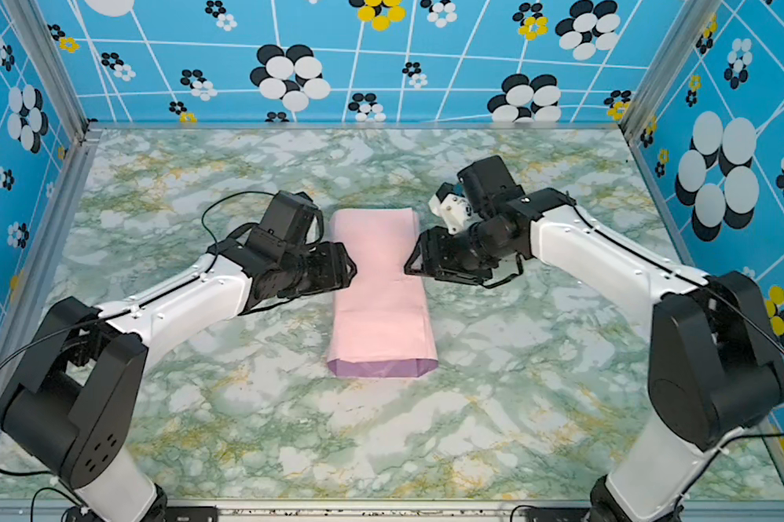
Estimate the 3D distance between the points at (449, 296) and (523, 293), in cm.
12.7
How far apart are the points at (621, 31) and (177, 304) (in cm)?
97.1
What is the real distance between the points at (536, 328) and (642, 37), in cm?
59.2
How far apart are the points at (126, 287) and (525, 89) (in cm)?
87.2
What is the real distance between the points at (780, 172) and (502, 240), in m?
0.520
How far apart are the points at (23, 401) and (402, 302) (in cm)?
56.4
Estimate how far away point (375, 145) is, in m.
1.201
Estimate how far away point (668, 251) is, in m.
1.043
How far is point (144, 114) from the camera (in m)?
1.255
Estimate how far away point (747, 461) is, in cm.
81.1
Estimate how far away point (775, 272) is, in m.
0.889
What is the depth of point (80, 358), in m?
0.509
